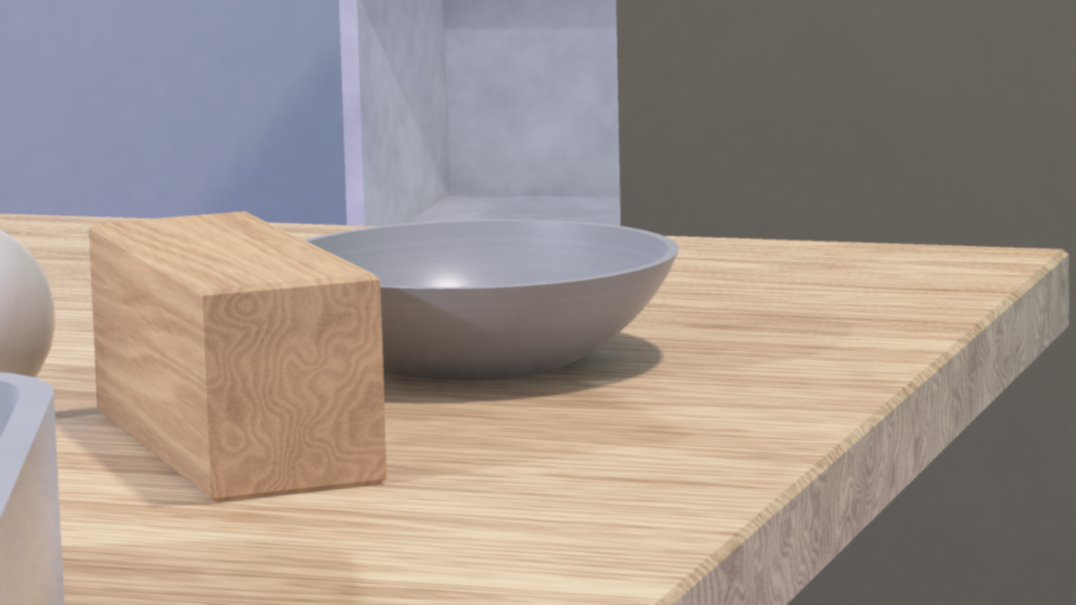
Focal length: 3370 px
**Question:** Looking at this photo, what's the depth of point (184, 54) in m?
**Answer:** Looks like 3.55 meters.

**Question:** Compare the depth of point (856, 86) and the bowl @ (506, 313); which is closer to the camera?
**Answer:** The bowl @ (506, 313), by the look of it.

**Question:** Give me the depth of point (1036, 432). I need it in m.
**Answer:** Close to 2.01 meters.

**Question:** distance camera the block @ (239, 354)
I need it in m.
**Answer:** Close to 0.85 meters.

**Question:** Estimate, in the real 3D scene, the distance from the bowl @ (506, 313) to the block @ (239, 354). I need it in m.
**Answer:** approx 0.13 meters

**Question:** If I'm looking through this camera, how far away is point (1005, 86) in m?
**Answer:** About 1.98 meters from the camera.

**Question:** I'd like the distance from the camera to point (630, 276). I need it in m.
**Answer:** Close to 0.98 meters.

